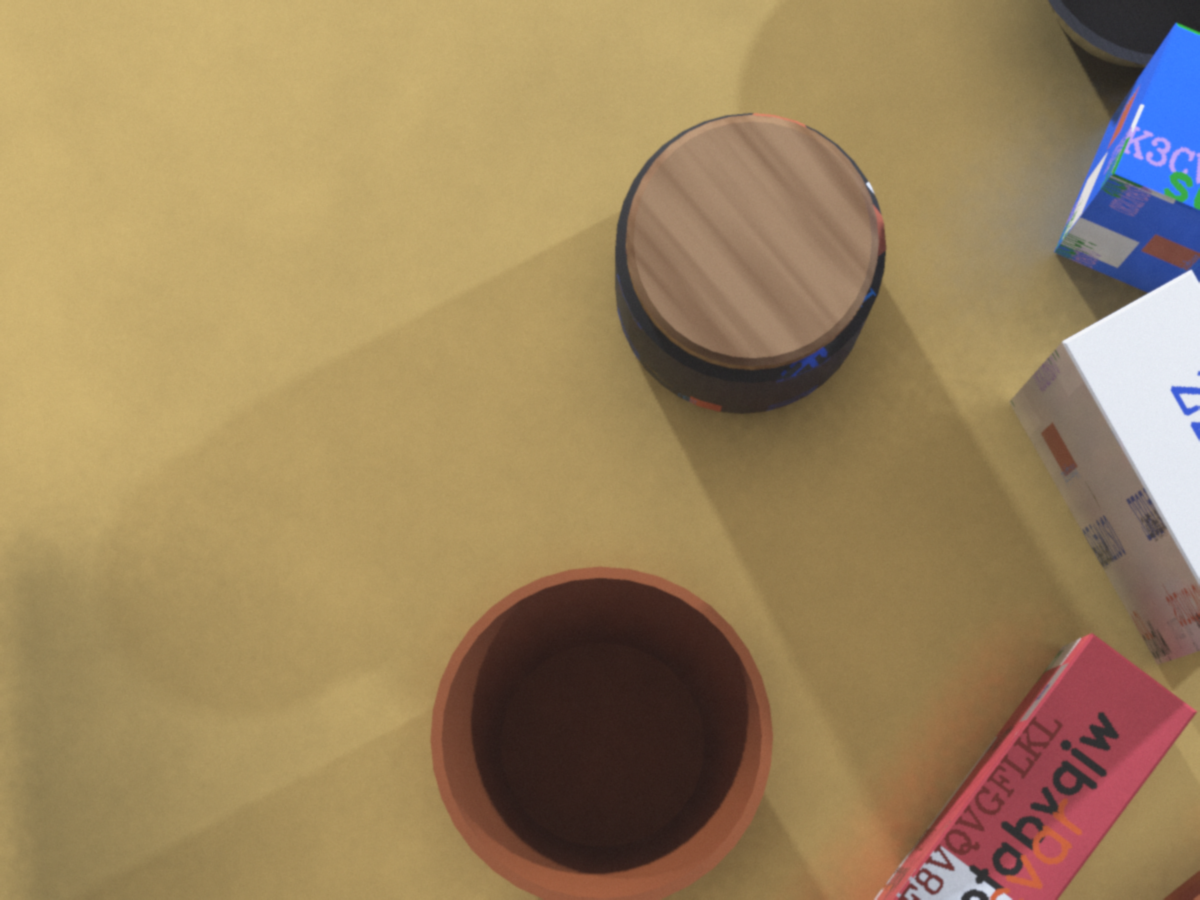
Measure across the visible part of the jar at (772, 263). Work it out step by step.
Physical size ≈ 7.2 cm
Opposite edges: (615, 263), (884, 263)
Apparent size = 884 − 615 = 269 px
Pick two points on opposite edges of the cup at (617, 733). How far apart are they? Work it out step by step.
Physical size ≈ 9.1 cm
Opposite edges: (431, 733), (772, 733)
Apparent size = 772 − 431 = 341 px
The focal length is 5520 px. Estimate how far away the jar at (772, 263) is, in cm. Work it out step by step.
Depth = focal length × physical size ÷ apparent size = 5520 × 7.2 ÷ 269 = 147.7 cm
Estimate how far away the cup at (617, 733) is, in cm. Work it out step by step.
Depth = focal length × physical size ÷ apparent size = 5520 × 9.1 ÷ 341 = 147.3 cm
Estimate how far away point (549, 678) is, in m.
1.58
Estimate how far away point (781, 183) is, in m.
1.46
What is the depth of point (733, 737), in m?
1.52
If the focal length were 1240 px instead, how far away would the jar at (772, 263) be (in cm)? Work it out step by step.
Depth = focal length × physical size ÷ apparent size = 1240 × 7.2 ÷ 269 = 33.2 cm
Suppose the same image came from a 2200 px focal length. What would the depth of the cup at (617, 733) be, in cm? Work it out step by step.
Depth = focal length × physical size ÷ apparent size = 2200 × 9.1 ÷ 341 = 58.7 cm
